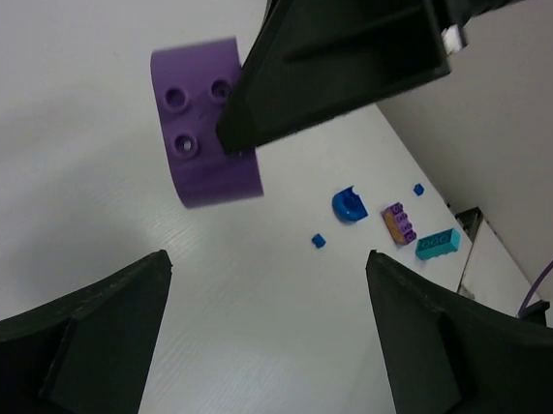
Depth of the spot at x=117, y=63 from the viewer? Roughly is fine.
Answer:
around 40 centimeters
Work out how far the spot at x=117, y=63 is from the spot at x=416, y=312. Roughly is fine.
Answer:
around 41 centimeters
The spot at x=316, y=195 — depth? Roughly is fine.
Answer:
around 51 centimeters
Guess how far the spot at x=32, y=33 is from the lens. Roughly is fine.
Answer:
around 36 centimeters
